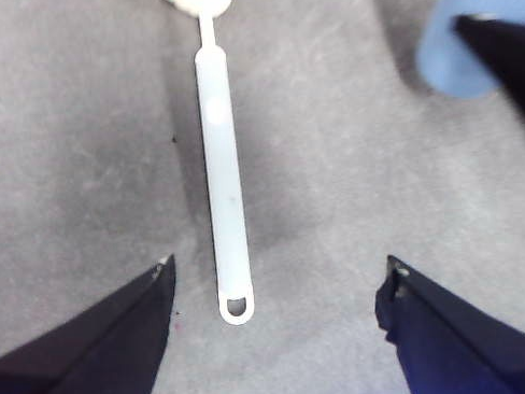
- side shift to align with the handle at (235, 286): Left 2.6 centimeters
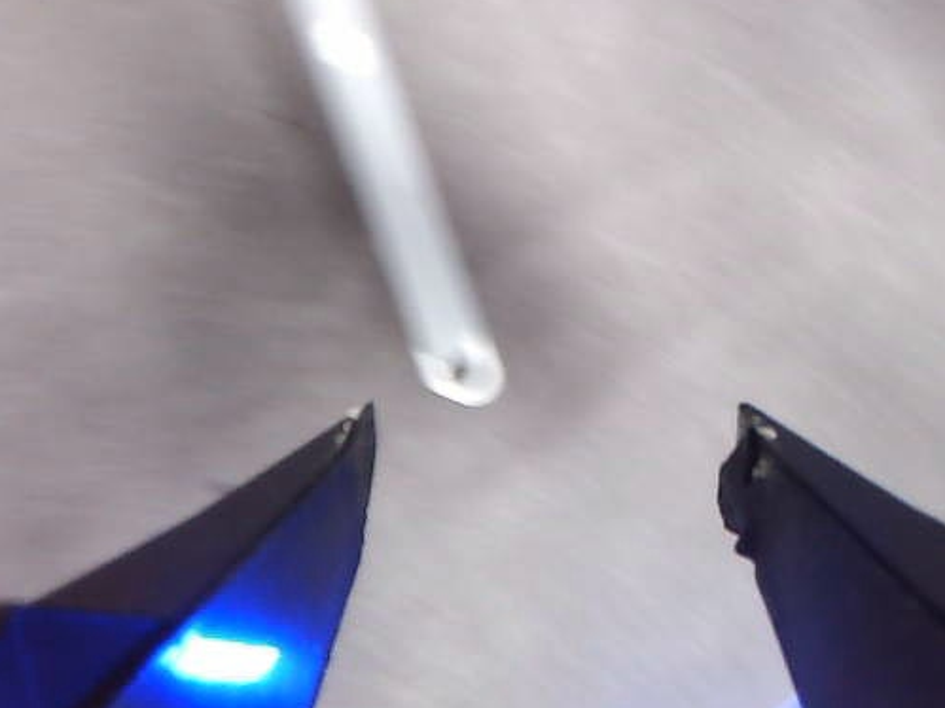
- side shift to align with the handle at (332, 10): Left 7.4 centimeters
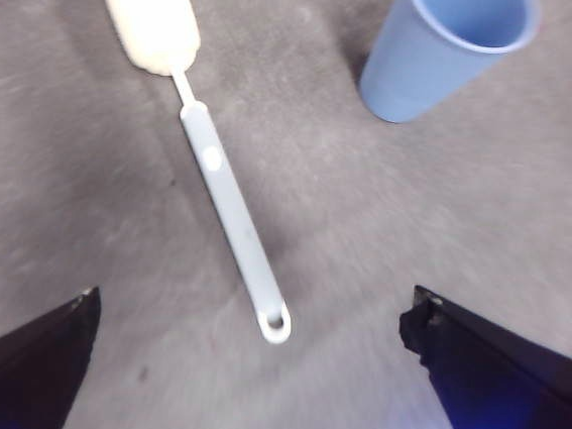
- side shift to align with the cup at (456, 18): Right 13.5 centimeters
